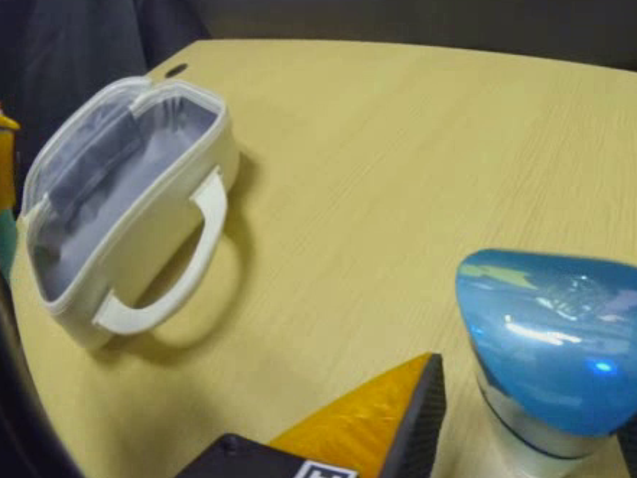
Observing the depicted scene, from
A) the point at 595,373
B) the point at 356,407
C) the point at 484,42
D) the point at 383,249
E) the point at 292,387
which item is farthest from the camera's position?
the point at 484,42

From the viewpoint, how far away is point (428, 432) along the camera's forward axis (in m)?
0.12

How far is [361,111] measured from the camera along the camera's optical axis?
471 millimetres

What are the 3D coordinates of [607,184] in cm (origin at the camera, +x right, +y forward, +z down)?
(22.0, 31.1, -4.7)

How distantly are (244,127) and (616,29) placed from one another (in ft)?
1.49

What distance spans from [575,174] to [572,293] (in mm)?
298

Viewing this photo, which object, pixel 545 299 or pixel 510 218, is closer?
pixel 545 299

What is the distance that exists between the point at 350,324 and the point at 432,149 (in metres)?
0.20

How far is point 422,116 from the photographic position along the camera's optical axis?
441 mm

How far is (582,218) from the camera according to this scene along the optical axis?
295mm

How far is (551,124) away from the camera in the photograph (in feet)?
1.26

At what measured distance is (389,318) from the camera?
0.929 ft

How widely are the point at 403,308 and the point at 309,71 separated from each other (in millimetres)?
420

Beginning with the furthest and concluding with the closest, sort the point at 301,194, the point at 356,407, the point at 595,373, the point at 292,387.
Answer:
the point at 301,194 → the point at 292,387 → the point at 356,407 → the point at 595,373

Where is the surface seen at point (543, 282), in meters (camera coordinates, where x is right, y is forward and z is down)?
(0.045, 0.088, 0.011)

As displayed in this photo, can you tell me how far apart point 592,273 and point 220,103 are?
1.160ft

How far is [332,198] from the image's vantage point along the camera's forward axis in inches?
14.93

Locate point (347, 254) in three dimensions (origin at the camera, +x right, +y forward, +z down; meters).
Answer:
(0.020, 0.330, 0.012)

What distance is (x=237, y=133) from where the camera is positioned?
0.50 m

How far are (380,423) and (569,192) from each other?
0.28 metres

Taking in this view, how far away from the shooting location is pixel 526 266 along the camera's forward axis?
9.3 cm

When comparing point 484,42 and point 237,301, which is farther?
point 484,42

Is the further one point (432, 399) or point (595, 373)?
point (432, 399)
